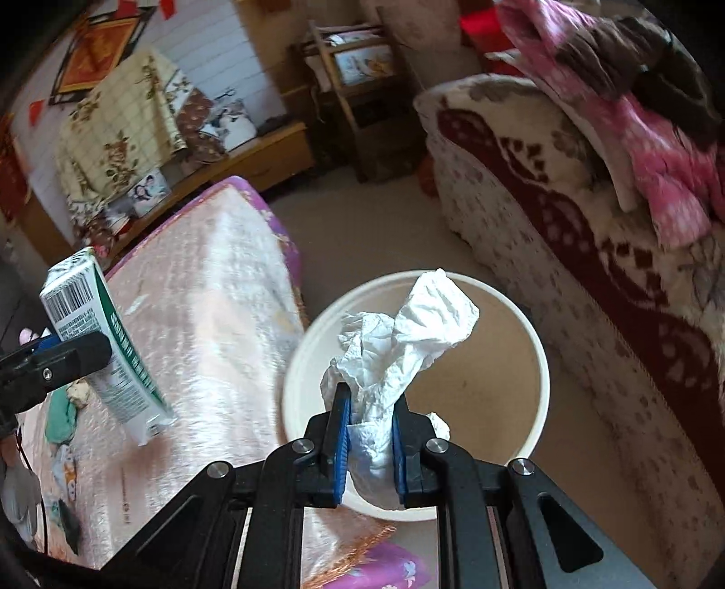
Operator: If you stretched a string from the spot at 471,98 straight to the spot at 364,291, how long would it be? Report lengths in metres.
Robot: 0.443 m.
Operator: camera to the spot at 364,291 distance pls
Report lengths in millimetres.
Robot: 333 mm.
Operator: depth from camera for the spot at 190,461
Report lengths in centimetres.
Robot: 16.6 cm.
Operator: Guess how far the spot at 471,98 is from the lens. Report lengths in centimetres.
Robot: 37.8 cm.
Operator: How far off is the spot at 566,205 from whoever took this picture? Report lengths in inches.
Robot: 11.8 in.
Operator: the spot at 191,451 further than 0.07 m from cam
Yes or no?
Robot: Yes.
